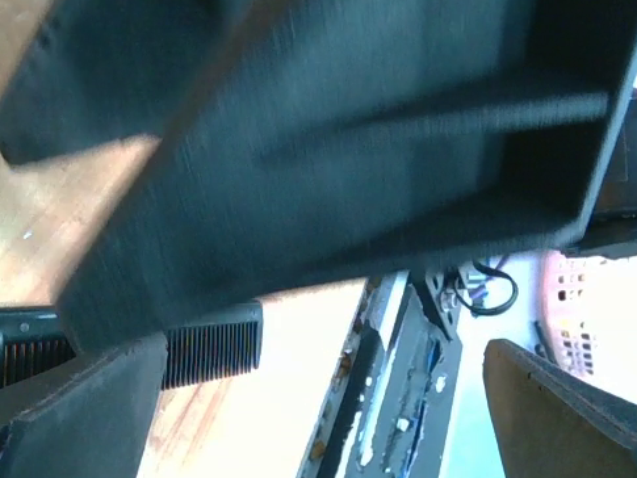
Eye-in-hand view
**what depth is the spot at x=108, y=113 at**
12.1 centimeters.

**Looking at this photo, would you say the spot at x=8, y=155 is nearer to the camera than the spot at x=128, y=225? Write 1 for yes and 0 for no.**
0

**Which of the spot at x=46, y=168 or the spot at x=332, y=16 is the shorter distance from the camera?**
The spot at x=332, y=16.

